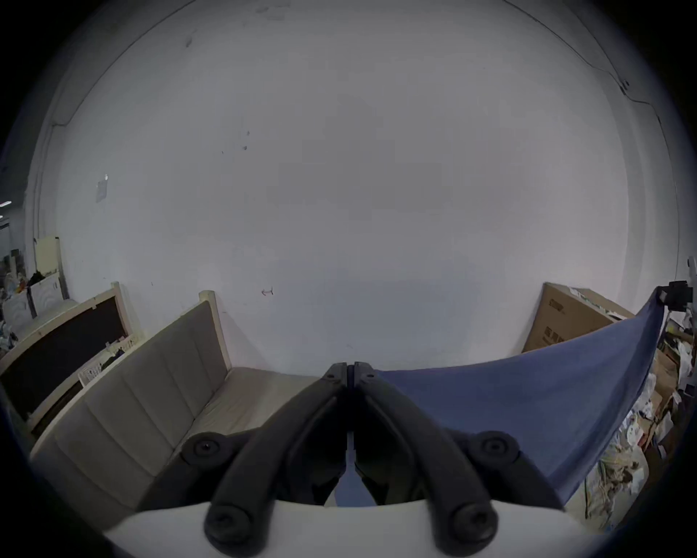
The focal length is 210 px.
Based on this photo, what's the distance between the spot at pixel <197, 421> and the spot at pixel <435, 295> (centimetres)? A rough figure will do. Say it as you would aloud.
One hundred two centimetres.
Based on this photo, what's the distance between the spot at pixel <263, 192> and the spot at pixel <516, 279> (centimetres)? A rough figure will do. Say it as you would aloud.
One hundred seven centimetres.
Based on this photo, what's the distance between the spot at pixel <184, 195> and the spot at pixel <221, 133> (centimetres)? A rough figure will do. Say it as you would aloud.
Thirty centimetres.
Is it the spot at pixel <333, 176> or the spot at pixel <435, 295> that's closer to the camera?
The spot at pixel <333, 176>.
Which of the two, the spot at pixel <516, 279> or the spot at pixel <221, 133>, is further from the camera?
The spot at pixel <516, 279>.
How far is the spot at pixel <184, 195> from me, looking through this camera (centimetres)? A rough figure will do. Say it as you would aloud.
Sixty-four centimetres.
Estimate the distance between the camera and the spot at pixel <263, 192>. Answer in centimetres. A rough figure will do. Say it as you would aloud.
Sixty-four centimetres.
